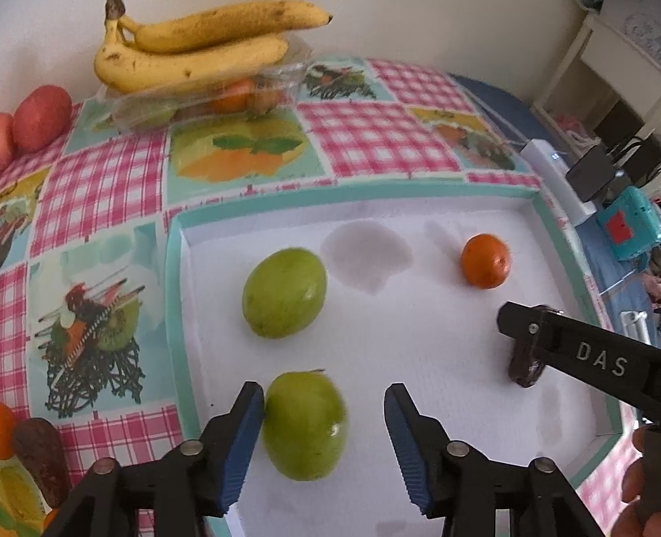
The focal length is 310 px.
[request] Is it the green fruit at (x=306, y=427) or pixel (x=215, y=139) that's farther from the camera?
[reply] Pixel (x=215, y=139)
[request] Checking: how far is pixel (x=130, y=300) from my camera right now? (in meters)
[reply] 0.152m
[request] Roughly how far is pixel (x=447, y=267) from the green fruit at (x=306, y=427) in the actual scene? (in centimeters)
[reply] 14.0cm
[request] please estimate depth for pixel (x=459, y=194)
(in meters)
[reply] 0.207m
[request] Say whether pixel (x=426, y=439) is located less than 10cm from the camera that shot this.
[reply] Yes
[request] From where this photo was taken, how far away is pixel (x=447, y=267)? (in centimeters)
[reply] 19.5cm
